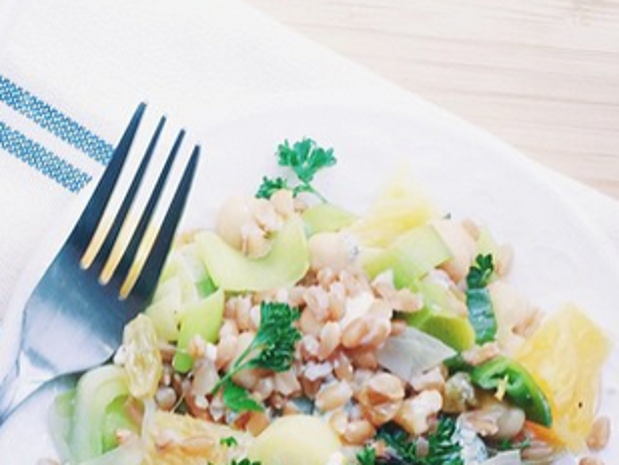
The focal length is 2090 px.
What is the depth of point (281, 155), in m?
0.500
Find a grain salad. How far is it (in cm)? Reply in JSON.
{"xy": [339, 443], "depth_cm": 47.9}
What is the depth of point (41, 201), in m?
0.516
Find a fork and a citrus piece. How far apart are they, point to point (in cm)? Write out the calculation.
Fork: pixel (45, 357), depth ≈ 48.9 cm
Citrus piece: pixel (567, 371), depth ≈ 48.8 cm
Offset across the image ≈ 12.2 cm
Depth offset = 48.9 - 48.8 = 0.1 cm
Total distance = √(offset across the image² + depth offset²) = √(12.2² + 0.1²) = 12.2 cm
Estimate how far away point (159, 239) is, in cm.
48.9
